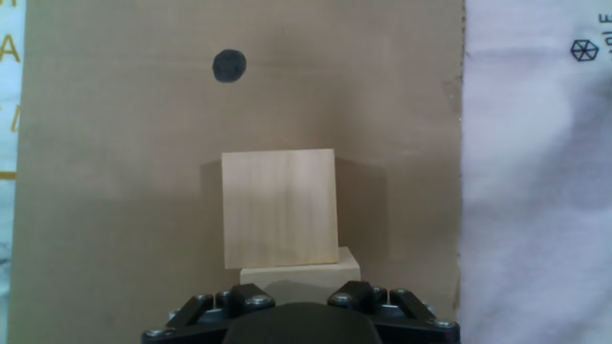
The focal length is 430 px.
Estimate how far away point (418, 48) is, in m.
0.29
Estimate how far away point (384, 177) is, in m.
0.29
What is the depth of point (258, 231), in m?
0.19
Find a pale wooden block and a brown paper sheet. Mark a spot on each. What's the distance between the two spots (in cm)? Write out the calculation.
Pale wooden block: at (279, 182), depth ≈ 19.3 cm
Brown paper sheet: at (132, 120), depth ≈ 28.2 cm
Gap across the image ≈ 10.8 cm
Depth gap = 28.2 − 19.3 = 8.9 cm
Total distance = √(gap across the image² + depth gap²) = √(10.8² + 8.9²) = 14.0 cm
